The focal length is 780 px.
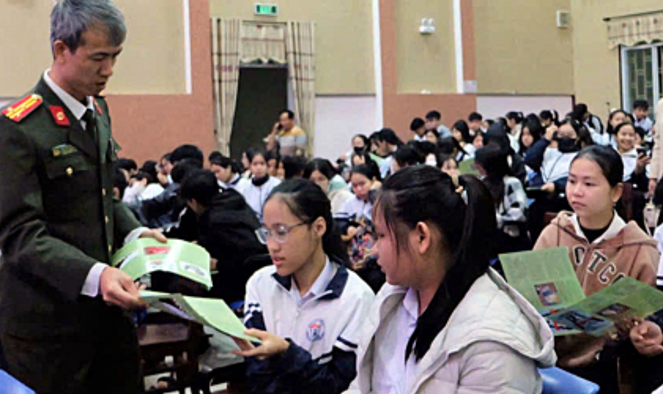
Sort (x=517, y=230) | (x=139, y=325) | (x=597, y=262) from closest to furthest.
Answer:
1. (x=597, y=262)
2. (x=139, y=325)
3. (x=517, y=230)

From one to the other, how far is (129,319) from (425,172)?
90cm

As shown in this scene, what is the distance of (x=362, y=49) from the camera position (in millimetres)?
12148

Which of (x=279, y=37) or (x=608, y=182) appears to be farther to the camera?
(x=279, y=37)

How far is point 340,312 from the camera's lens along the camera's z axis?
2.28m

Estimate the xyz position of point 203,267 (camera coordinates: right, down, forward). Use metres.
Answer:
(-0.31, 0.17, 1.92)

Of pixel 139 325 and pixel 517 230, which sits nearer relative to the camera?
pixel 139 325

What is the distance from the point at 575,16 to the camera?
14.0 metres

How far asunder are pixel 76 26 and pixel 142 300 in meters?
0.68

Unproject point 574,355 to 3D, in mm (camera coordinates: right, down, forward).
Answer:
(711, 464, 2329)

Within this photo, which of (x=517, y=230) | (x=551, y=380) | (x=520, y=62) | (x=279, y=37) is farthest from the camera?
(x=520, y=62)

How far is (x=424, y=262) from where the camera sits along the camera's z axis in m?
1.69

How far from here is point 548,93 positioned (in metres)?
14.0

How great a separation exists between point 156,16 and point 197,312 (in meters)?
9.45

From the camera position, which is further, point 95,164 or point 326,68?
point 326,68

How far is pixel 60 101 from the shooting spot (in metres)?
1.94

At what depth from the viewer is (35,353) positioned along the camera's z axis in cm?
189

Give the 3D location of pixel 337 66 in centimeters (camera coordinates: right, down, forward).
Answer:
(10, -200, 1195)

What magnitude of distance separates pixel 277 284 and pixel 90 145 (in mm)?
731

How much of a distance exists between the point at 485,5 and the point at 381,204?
40.0ft

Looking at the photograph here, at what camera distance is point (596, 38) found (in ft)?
44.7

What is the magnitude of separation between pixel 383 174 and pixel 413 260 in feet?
21.2

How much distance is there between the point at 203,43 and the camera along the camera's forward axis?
35.1ft
